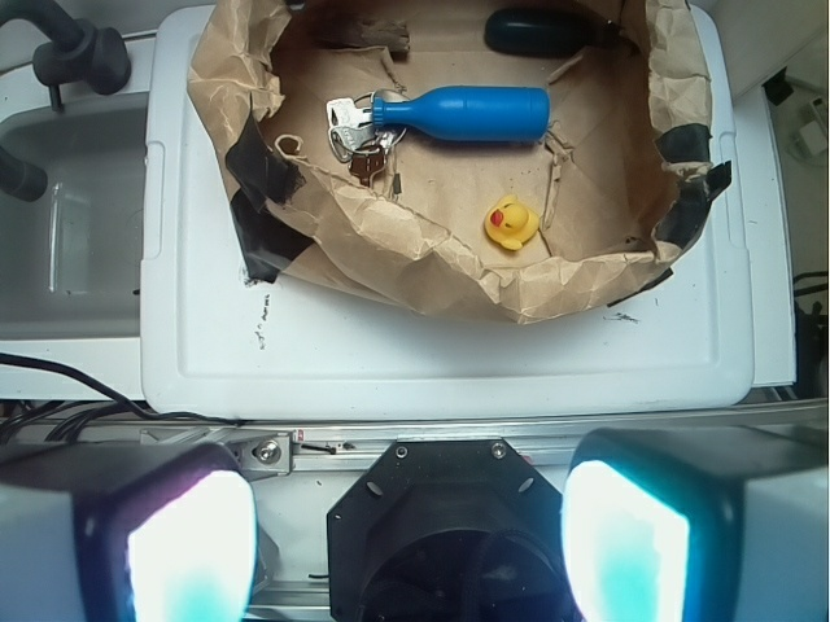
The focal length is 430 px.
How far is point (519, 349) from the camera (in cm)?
27.7
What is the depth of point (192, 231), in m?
0.28
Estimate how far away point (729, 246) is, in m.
0.28
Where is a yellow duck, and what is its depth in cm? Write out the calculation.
Pixel: (511, 223)
Endpoints: (496, 240), (526, 207)
Span in the image = sqrt((526 - 496)^2 + (240 - 207)^2) = 45 px
Real span: about 2.7 cm
Distance from the camera = focal length * real span / span in the image = 430 * 2.7 / 45 = 25.8 cm
